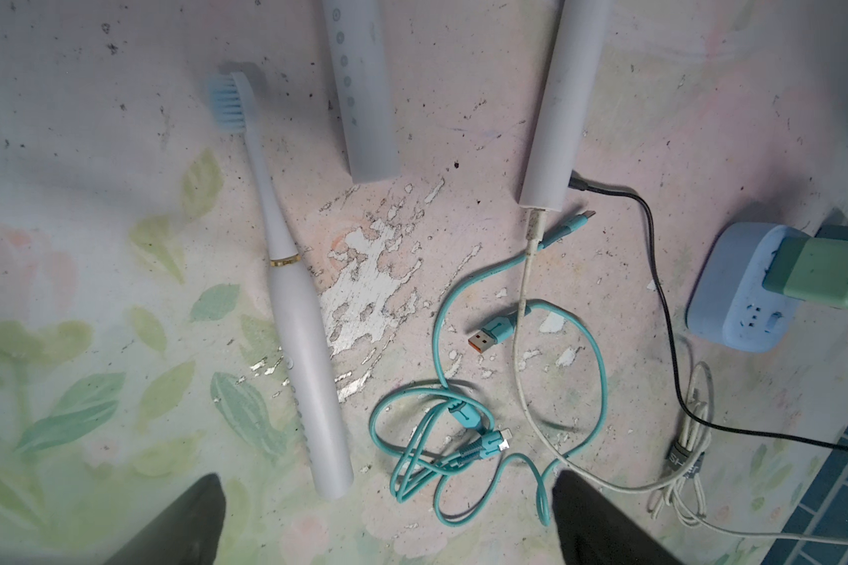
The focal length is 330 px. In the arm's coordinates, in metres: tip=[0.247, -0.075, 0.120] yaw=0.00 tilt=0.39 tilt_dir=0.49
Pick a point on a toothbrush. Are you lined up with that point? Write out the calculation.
Toothbrush: at (296, 312)
Where the gripper would land: (329, 340)
Gap right in the image: about -0.015 m
Gap up in the image: about 0.018 m
Image right, in the arm's axes = (cos(yaw), sin(yaw)) = (cos(0.00), sin(0.00)) = (1.000, 0.000)
Image up, in the arm's axes = (-sin(yaw), cos(yaw)) = (0.000, 1.000)
Move = gap right * image right + gap up * image up = -0.015 * (1.000, 0.000) + 0.018 * (0.000, 1.000) = (-0.015, 0.018) m
Goal = tip + move = (0.247, -0.075) + (-0.015, 0.018) = (0.232, -0.057) m
Length of the move = sqrt((-0.015)^2 + 0.018^2) = 0.023 m
Lined up (within 0.02 m)? 0.023 >= 0.02, so no
